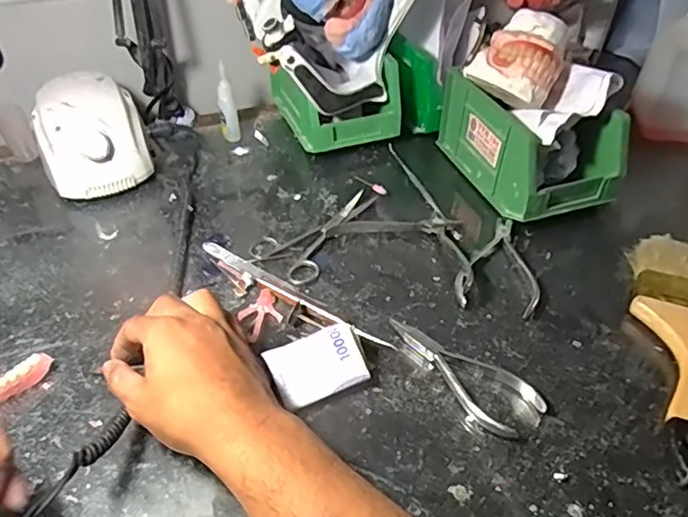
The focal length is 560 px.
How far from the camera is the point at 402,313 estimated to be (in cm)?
45.7

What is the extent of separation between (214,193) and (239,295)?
15.7 cm

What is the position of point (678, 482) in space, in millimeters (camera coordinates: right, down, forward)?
(205, 139, 349)

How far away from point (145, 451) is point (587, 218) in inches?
17.90

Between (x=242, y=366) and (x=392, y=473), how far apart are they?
0.118 m

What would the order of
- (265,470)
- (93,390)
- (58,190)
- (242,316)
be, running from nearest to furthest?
(265,470), (93,390), (242,316), (58,190)

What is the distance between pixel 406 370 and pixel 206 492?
0.166 meters

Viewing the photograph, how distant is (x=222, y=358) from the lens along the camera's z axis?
331mm

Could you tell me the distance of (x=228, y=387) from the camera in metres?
0.315

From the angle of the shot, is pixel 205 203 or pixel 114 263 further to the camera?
pixel 205 203

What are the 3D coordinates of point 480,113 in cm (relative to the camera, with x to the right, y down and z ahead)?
(12.9, -13.7, 56.6)

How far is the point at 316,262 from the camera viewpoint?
0.499m

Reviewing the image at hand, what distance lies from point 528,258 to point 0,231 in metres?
0.502

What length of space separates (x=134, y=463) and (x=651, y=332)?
15.46 inches

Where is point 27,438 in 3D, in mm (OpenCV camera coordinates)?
(-219, 124, 361)

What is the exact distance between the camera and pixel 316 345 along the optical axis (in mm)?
397

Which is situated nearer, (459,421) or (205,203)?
(459,421)

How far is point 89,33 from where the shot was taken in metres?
0.685

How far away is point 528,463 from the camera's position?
35.9 cm

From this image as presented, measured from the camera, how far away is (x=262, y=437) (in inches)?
11.56

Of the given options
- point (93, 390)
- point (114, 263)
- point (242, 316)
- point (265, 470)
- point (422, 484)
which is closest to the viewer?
point (265, 470)

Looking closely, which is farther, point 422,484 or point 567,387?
point 567,387

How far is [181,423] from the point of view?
309 mm
